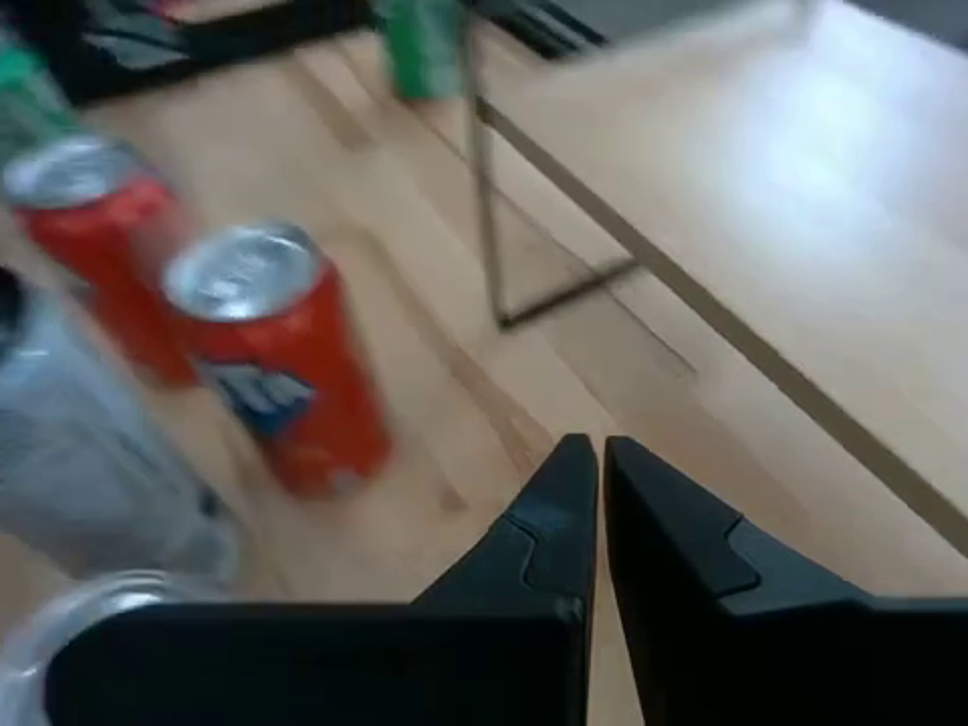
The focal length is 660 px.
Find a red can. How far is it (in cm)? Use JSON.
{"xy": [97, 208], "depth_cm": 28.1}
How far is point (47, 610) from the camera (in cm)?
16.3
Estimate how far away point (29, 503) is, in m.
0.198
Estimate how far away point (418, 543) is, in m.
0.302
